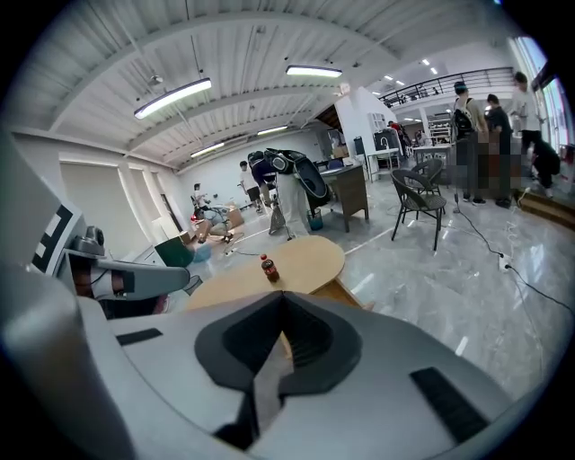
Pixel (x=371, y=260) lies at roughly 3.7 feet from the camera.
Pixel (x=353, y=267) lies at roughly 3.7 feet from the camera.
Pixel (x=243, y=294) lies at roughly 2.1 feet from the camera.
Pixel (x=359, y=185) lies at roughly 5.0 feet from the camera.
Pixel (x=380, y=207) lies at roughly 6.4 feet from the camera.
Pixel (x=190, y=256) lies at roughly 7.7 feet from the camera.
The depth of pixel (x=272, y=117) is 13.0 feet.
